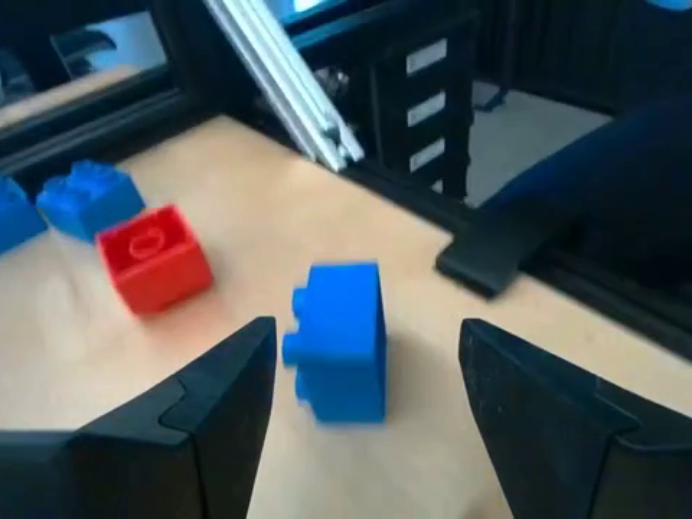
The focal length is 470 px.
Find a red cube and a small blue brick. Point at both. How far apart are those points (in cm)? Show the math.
Red cube: at (154, 260), depth ≈ 15.7 cm
Small blue brick: at (339, 342), depth ≈ 11.1 cm
Offset in the image plane ≈ 6.4 cm
Depth offset = 15.7 − 11.1 = 4.6 cm
Distance = √(offset in the image plane² + depth offset²) = √(6.4² + 4.6²) = 7.9 cm
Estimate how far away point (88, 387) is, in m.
0.15
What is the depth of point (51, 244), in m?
0.21
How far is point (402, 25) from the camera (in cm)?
33.4
